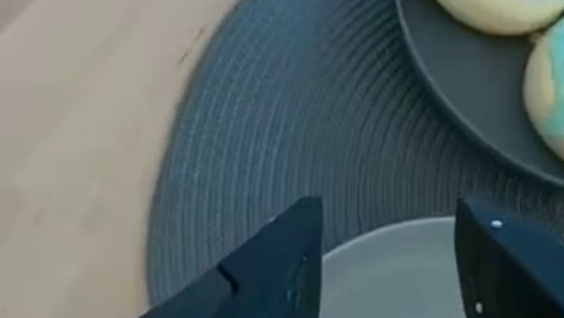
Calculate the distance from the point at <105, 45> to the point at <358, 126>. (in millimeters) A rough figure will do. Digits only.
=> 120
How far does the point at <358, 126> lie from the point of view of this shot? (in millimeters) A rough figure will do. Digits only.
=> 258
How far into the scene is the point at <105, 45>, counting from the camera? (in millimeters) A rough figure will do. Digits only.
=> 260
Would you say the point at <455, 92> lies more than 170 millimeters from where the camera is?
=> yes
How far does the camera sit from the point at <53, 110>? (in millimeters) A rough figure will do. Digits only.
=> 248
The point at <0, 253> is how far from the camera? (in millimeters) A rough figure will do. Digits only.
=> 228
